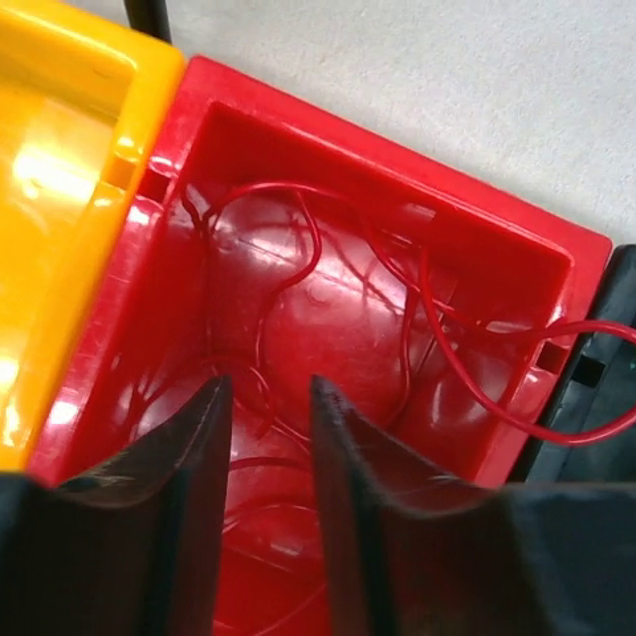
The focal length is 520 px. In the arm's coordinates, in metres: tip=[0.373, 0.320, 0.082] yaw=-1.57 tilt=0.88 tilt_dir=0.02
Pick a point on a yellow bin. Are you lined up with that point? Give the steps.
Yellow bin: at (0, 122)
Where the gripper would land, going straight down: (274, 370)
Gap right in the image ≈ -0.110 m
Gap up in the image ≈ 0.098 m
Image right, in the arm's axes = (cos(yaw), sin(yaw)) = (cos(-1.57), sin(-1.57)) = (0.001, -1.000)
Image up, in the arm's axes = (-sin(yaw), cos(yaw)) = (1.000, 0.001)
Move = gap right × image right + gap up × image up = -0.110 × (0.001, -1.000) + 0.098 × (1.000, 0.001) = (0.098, 0.110) m
Target = tip + move = (0.373, 0.320) + (0.098, 0.110) = (0.471, 0.430) m
Length of the move = √(0.098² + 0.110²) = 0.147 m
Lined up (within 0.02 m)? 0.147 ≥ 0.02, so no
